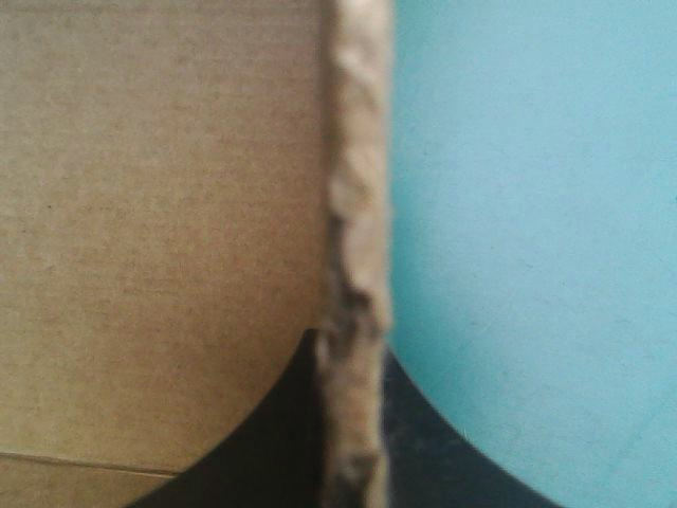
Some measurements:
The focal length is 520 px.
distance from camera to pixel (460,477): 6.6cm.
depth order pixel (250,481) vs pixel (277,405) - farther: Pixel (277,405).
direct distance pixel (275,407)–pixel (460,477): 3.1cm.
